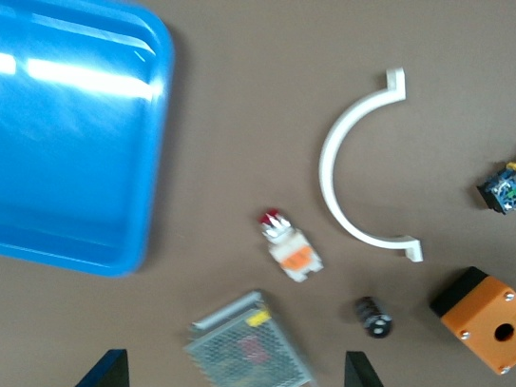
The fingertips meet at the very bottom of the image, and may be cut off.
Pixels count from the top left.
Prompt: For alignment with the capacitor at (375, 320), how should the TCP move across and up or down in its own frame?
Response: To line the gripper up with the capacitor at (375, 320) in its own frame, it should move 13.3 centimeters to the right and 5.1 centimeters down.

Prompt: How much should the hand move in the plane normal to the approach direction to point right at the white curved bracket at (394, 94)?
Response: Move 14.0 centimeters to the right and 17.7 centimeters up.

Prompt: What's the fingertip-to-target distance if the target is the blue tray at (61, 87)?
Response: Distance is 34.8 centimeters.

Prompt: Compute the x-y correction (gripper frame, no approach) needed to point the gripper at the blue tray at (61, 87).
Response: The alignment correction needed for the blue tray at (61, 87) in gripper coordinates is 19.0 centimeters to the left and 18.9 centimeters up.

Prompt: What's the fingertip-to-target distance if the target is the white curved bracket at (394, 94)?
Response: Distance is 30.4 centimeters.

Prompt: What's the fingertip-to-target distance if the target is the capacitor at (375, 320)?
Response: Distance is 26.2 centimeters.

